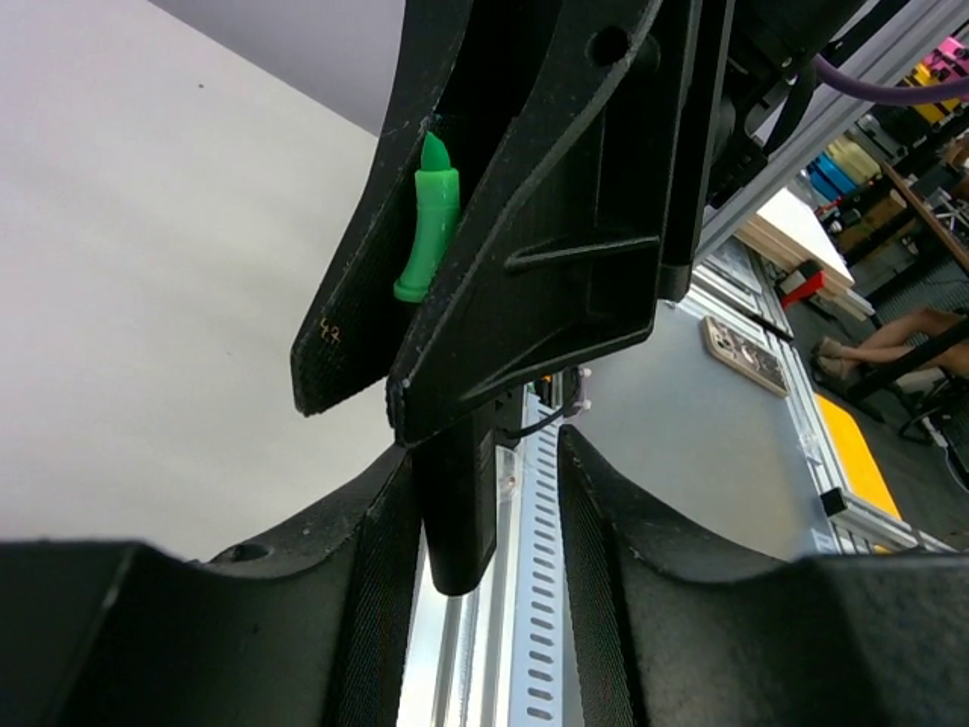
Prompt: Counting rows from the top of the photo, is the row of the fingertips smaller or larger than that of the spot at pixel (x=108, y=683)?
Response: smaller

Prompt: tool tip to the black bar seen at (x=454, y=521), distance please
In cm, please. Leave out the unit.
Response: 2.5

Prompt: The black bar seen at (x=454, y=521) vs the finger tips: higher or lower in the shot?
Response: lower

